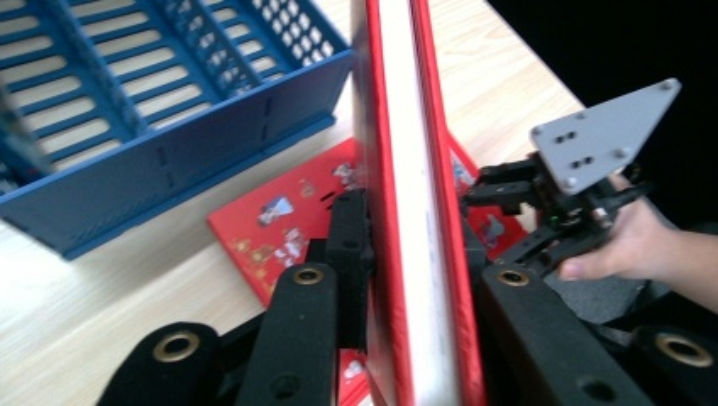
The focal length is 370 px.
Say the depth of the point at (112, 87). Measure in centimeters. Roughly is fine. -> Close to 25 cm.
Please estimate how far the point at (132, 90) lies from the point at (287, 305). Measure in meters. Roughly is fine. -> roughly 0.33 m
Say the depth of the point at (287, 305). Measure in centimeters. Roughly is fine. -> 7 cm.
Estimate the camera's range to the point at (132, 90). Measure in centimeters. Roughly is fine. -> Around 32 cm.
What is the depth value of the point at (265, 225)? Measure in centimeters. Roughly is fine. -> Estimated at 28 cm.
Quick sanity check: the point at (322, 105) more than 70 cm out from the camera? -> no
